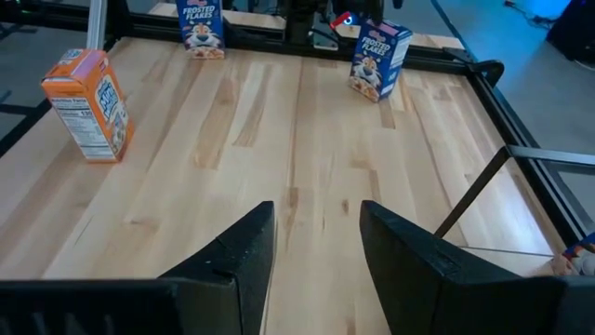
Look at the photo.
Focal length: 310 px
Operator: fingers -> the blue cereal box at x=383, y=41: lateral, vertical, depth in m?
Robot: 0.13 metres to the right, 0.07 metres up and 0.42 metres forward
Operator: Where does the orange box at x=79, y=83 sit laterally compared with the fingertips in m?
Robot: 0.23 metres to the left
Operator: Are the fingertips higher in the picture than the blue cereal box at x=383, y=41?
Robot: no
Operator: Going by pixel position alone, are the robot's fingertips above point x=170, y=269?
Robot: yes
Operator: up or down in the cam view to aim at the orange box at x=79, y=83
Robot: up
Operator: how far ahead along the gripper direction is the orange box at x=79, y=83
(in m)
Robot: about 0.23 metres
